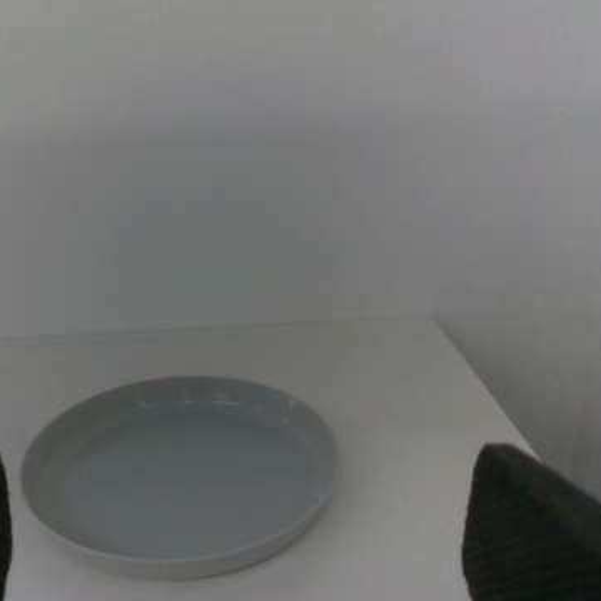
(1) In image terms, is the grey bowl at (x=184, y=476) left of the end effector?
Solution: yes
